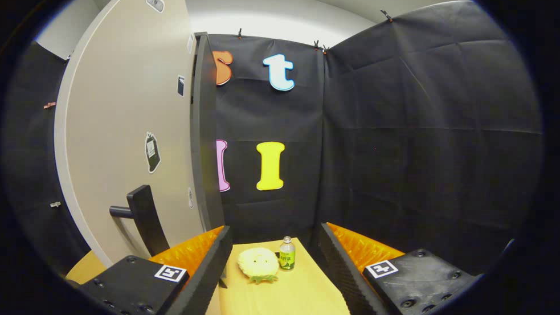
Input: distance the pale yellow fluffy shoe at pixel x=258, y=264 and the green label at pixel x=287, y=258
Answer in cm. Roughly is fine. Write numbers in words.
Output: Twelve centimetres.
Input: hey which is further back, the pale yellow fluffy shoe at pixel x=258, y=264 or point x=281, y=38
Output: Point x=281, y=38.
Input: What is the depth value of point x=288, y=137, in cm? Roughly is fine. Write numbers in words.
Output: One hundred five centimetres.
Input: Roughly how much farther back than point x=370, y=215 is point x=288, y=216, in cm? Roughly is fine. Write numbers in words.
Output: Twenty-nine centimetres.
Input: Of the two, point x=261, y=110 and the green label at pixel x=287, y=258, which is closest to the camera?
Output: The green label at pixel x=287, y=258.
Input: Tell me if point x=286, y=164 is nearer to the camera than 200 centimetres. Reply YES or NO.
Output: YES.
